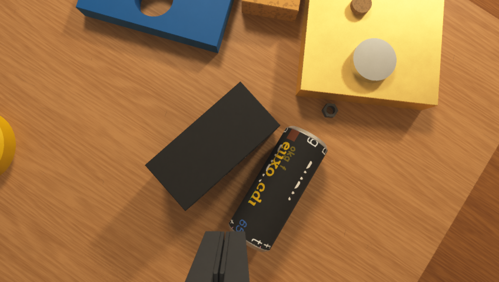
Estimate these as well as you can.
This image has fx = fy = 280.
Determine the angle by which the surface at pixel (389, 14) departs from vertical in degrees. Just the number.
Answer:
90
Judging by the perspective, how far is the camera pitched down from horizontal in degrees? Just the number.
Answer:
86
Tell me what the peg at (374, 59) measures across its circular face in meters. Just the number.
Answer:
0.05
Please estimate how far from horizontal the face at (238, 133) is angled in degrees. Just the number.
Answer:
0
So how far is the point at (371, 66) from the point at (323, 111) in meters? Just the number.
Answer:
0.07
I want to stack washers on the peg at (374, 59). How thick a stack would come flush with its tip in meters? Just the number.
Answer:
0.01
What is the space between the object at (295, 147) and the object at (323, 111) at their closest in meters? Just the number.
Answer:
0.04
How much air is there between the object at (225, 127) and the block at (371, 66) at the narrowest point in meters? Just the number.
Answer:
0.05
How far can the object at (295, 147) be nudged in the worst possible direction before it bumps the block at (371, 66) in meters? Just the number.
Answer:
0.04
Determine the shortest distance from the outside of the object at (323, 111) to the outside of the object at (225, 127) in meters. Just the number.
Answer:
0.06
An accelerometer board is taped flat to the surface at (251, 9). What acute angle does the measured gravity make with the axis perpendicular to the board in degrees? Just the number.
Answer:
90
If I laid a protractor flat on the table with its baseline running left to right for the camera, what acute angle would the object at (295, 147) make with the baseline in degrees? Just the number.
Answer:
59
